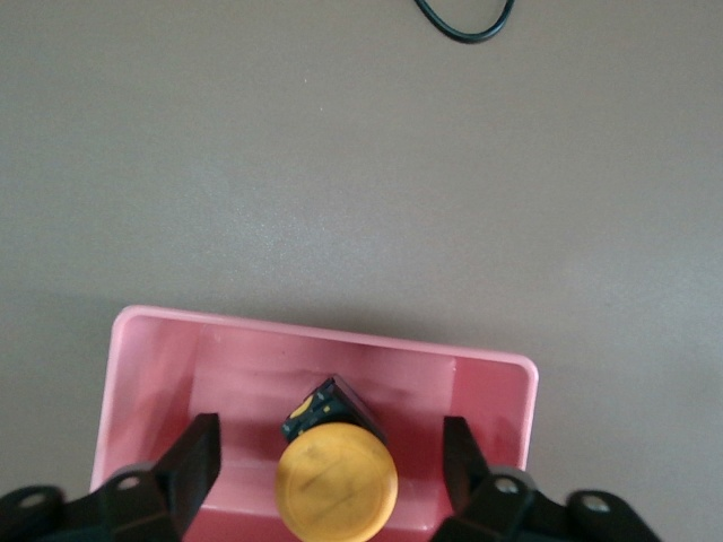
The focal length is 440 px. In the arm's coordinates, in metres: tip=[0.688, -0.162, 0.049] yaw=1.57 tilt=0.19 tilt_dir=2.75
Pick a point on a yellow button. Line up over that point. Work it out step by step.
Yellow button: at (334, 473)
Spot straight below the gripper: (335, 431)
Error right in the picture: about -0.001 m
Error up in the picture: about -0.004 m
Picture right, in the arm's axes = (cos(yaw), sin(yaw)) = (cos(1.57), sin(1.57)) = (0.001, 1.000)
Picture up, in the arm's axes = (-sin(yaw), cos(yaw)) = (-1.000, 0.001)
Move = error right * picture right + error up * picture up = -0.001 * (0.001, 1.000) + (-0.004) * (-1.000, 0.001) = (0.004, -0.001) m
Goal = tip + move = (0.688, -0.162) + (0.004, -0.001) = (0.692, -0.163) m
Distance to move = sqrt(0.004^2 + (-0.001)^2) = 0.004 m
Already lined up (within 0.02 m)? 0.004 < 0.02, so yes
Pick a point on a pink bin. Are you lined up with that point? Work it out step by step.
Pink bin: at (179, 364)
Spot straight below the gripper: (335, 431)
Error right in the picture: about -0.068 m
Error up in the picture: about 0.022 m
Picture right, in the arm's axes = (cos(yaw), sin(yaw)) = (cos(1.57), sin(1.57)) = (0.001, 1.000)
Picture up, in the arm's axes = (-sin(yaw), cos(yaw)) = (-1.000, 0.001)
Move = error right * picture right + error up * picture up = -0.068 * (0.001, 1.000) + 0.022 * (-1.000, 0.001) = (-0.022, -0.068) m
Goal = tip + move = (0.688, -0.162) + (-0.022, -0.068) = (0.666, -0.230) m
Distance to move = sqrt((-0.022)^2 + (-0.068)^2) = 0.071 m
Lined up (within 0.02 m)? 0.071 >= 0.02, so no
